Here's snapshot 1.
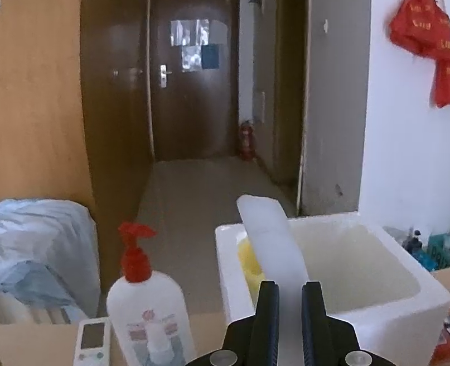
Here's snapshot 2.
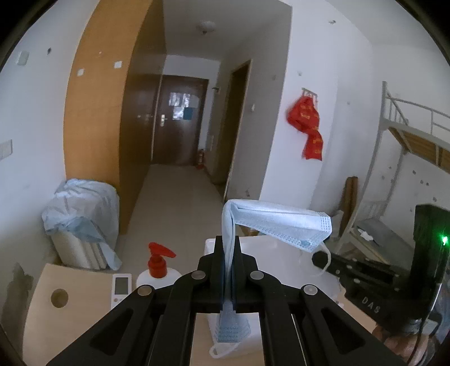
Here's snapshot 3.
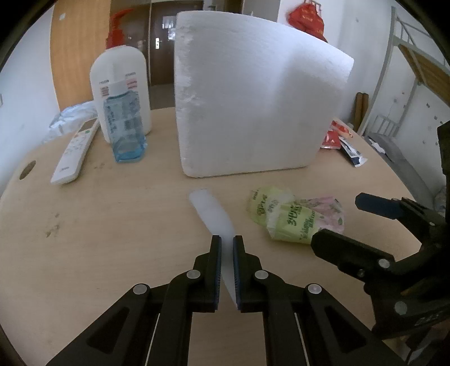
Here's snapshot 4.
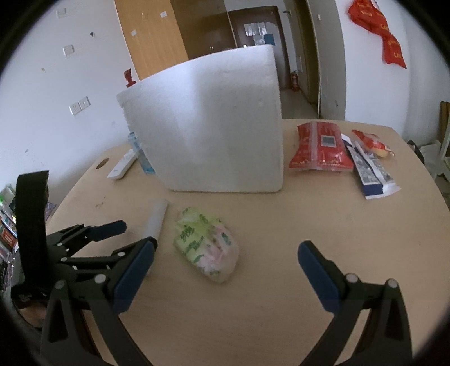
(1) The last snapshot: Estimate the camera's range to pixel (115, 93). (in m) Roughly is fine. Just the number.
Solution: 1.1
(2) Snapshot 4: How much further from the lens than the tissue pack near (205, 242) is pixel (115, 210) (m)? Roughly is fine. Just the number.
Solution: 0.1
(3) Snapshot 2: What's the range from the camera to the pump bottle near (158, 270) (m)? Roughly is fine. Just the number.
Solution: 0.2
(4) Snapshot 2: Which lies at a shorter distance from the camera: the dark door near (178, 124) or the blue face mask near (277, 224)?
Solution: blue face mask
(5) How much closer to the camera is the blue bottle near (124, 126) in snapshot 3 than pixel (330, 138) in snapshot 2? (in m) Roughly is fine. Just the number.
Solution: 1.4
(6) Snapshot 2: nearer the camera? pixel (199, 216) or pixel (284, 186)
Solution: pixel (284, 186)
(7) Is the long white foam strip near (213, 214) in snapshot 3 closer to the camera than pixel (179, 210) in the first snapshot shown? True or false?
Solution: True
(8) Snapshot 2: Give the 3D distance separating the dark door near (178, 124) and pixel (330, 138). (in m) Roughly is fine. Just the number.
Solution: 3.0
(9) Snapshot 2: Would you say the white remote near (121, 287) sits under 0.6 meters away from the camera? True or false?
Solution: True
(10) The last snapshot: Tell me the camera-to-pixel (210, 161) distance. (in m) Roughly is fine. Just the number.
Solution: 0.2
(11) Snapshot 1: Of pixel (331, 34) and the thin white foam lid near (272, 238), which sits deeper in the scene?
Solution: pixel (331, 34)
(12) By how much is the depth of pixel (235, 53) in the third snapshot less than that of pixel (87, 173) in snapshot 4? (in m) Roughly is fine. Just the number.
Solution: 0.4
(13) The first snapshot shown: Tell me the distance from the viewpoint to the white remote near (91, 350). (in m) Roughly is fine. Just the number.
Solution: 0.4
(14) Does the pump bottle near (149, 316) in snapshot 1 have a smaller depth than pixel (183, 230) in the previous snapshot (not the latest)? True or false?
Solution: False
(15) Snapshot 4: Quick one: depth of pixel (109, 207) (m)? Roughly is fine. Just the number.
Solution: 0.3
